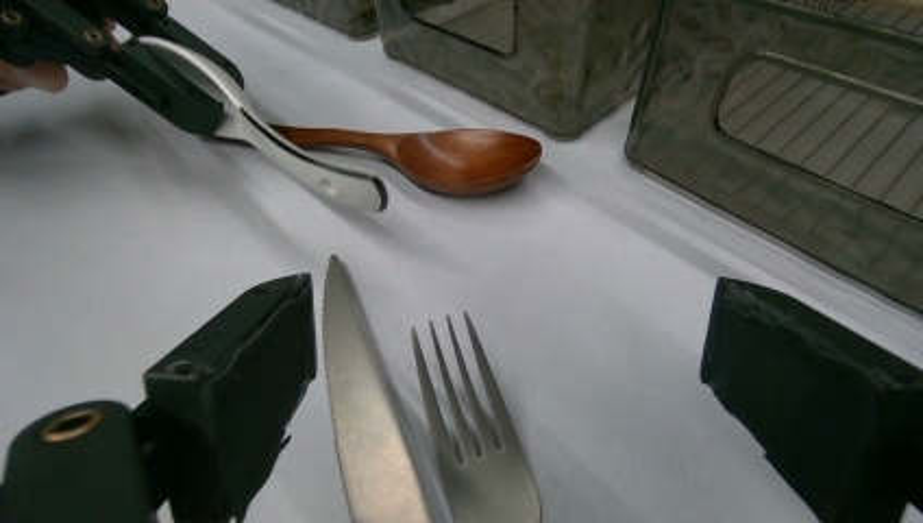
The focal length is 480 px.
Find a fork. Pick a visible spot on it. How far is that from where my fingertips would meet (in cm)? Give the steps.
Where the fingertips would meet: pixel (498, 289), depth ≈ 11.2 cm
Fork: pixel (486, 473), depth ≈ 13.0 cm
Forward = object depth - fingertip depth = 13.0 - 11.2 = 1.8 cm
Right of the fingertips ≈ -0.2 cm
Down from the fingertips ≈ 5.2 cm
Straight-line distance = √(forward² + right² + down²) = √(1.8² + (-0.2)² + 5.2²) = 5.5 cm
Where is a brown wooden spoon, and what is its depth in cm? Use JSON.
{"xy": [462, 162], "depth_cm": 20.1}
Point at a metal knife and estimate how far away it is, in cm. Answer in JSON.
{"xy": [386, 495], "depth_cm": 12.7}
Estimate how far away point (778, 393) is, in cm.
7.4
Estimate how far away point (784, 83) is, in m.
0.248
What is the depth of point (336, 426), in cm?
14.2
